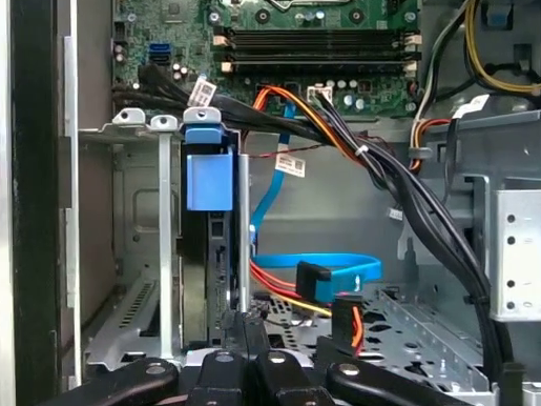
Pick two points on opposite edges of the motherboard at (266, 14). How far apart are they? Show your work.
Actual span: about 24.2 cm
Endpoints: (115, 14), (417, 14)
Span in pixels = 417 - 115 = 302 px
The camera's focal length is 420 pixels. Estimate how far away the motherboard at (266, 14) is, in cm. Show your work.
Distance from the camera = focal length * actual span / span in pixels = 420 * 24.2 / 302 = 33.7 cm
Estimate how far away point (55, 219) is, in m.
0.180
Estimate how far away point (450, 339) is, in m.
0.262
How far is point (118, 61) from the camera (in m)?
0.327
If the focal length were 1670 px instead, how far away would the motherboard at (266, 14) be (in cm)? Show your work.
Distance from the camera = focal length * actual span / span in pixels = 1670 * 24.2 / 302 = 133.8 cm
